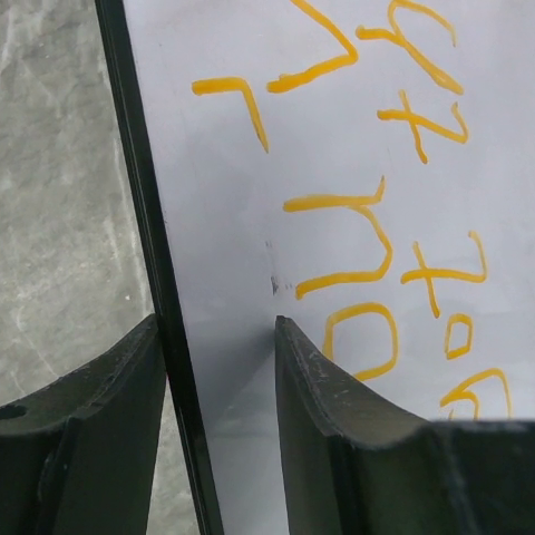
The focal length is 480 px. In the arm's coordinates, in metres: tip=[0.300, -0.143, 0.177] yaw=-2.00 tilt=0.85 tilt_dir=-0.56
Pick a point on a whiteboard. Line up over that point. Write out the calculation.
Whiteboard: pixel (357, 144)
Spot straight below the gripper: (223, 326)
Offset right in the picture ≈ 0.051 m
Offset up in the picture ≈ 0.063 m
Picture right, in the arm's axes = (cos(yaw), sin(yaw)) = (cos(-2.00), sin(-2.00)) = (-0.416, -0.909)
Picture up, in the arm's axes = (-sin(yaw), cos(yaw)) = (0.909, -0.416)
Move = offset right × picture right + offset up × picture up = 0.051 × (-0.416, -0.909) + 0.063 × (0.909, -0.416) = (0.036, -0.073) m
New position = tip + move = (0.300, -0.143) + (0.036, -0.073) = (0.336, -0.216) m
Distance to move = √(0.036² + (-0.073)²) = 0.081 m
Already lined up (within 0.02 m)? 0.081 ≥ 0.02, so no
